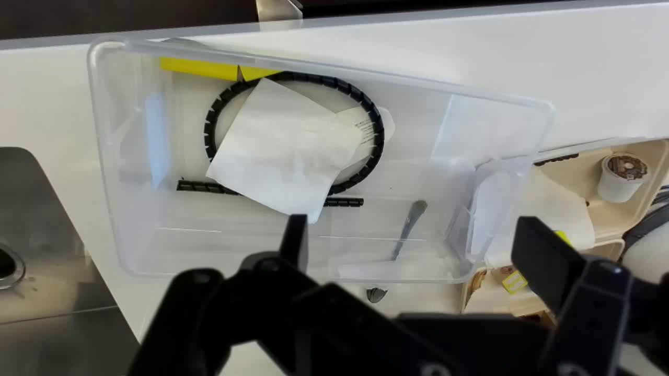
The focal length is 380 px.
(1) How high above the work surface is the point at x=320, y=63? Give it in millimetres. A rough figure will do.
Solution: 16
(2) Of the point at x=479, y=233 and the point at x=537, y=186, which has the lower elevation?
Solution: point at x=537, y=186
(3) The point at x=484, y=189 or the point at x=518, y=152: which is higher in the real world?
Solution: point at x=484, y=189
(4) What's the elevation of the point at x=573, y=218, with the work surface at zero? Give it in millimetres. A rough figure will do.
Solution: 28
